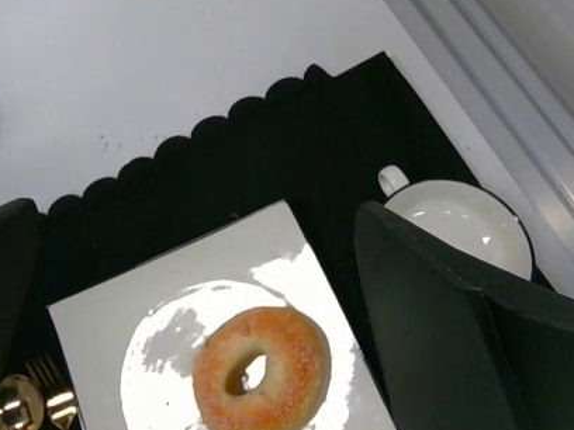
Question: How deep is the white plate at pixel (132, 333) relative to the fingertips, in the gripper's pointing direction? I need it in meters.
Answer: The white plate at pixel (132, 333) is 0.081 m ahead.

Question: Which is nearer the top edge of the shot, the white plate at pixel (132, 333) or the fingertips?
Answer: The fingertips are nearer the top of the shot than the white plate at pixel (132, 333).

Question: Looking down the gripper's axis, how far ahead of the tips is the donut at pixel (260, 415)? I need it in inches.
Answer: It's 0.6 in.

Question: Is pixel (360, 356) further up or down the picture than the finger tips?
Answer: In the picture, pixel (360, 356) appears further down.

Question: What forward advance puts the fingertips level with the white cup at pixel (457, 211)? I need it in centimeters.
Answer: Approximately 13.3 cm.

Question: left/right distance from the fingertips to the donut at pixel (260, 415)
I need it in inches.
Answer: It comes to 1.4 in to the right.

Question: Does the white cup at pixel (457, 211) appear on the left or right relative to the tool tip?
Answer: Right, that's it.

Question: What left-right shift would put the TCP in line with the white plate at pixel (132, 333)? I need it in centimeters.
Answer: Maybe 5.9 cm to the left.

